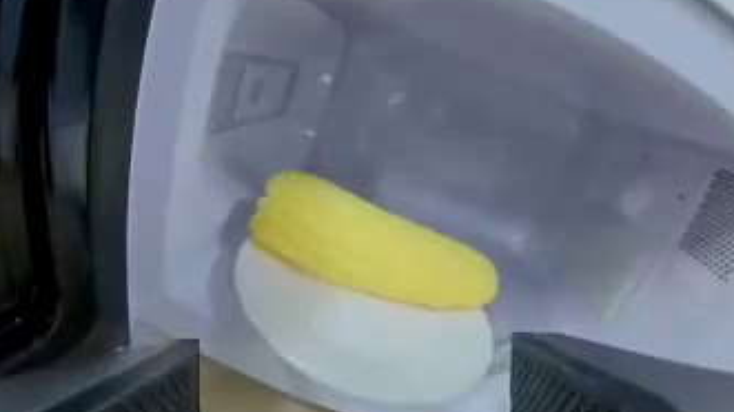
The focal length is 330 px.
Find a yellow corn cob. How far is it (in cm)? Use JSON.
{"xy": [335, 235], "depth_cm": 16.0}
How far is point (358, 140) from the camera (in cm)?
36.2
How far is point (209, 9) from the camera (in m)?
0.105
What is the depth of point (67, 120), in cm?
7.8
